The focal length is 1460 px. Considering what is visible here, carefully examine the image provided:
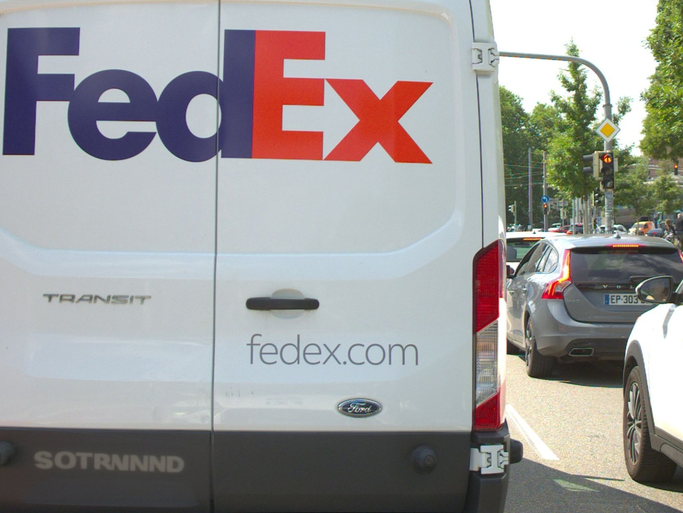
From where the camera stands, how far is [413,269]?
480 cm

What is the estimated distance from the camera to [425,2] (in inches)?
192

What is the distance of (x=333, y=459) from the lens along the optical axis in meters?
4.69

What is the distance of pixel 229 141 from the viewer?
477cm

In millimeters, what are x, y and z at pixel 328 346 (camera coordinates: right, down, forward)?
(-43, 290, 4766)

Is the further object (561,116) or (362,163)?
(561,116)

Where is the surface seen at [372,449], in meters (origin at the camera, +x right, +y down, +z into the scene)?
(0.10, 0.62, 4.73)

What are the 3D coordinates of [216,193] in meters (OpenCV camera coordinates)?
(-0.41, -0.20, 4.81)

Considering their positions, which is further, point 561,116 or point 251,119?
point 561,116

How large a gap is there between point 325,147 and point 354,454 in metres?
0.99

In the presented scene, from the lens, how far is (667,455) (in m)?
8.35

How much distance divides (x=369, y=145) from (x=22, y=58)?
3.91 feet

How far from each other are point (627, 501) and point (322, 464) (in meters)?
4.17

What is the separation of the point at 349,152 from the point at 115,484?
1.32 metres

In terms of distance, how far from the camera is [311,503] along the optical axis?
4724 mm

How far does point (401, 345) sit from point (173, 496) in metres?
0.89

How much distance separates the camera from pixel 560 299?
46.0ft

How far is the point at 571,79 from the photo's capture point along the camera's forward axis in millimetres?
41781

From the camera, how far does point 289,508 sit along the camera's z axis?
4.70 meters

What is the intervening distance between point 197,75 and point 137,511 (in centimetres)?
142
